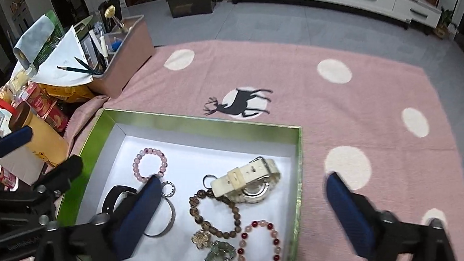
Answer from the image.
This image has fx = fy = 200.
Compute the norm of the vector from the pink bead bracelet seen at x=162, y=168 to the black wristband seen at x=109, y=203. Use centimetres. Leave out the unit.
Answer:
9.7
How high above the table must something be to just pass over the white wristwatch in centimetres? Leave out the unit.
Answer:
6.0
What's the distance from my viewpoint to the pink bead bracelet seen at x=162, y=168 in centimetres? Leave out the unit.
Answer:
26.7
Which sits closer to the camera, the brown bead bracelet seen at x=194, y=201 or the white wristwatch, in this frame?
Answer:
white wristwatch
